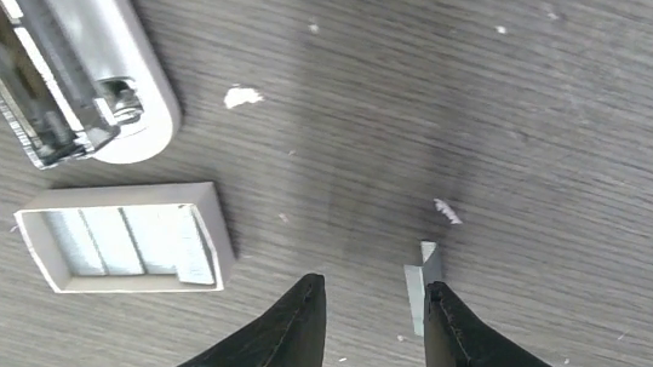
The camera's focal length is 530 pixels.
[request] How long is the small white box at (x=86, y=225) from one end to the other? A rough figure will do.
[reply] About 0.06 m
